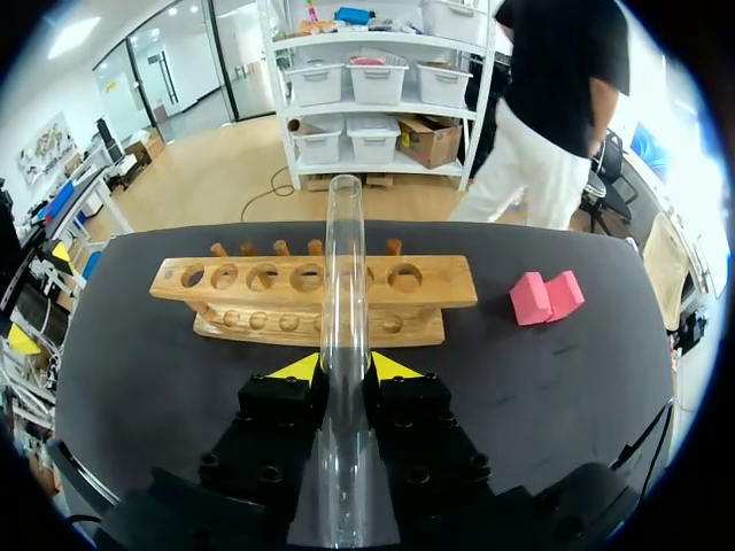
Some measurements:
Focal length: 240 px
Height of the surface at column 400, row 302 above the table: 84 mm.
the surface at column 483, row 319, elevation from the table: 0 mm.
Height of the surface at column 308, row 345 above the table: 0 mm.
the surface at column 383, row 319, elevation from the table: 15 mm.
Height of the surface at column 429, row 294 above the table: 85 mm.
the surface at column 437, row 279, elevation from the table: 85 mm.
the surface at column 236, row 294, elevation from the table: 84 mm.
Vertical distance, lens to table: 207 mm.
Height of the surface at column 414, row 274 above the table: 81 mm.
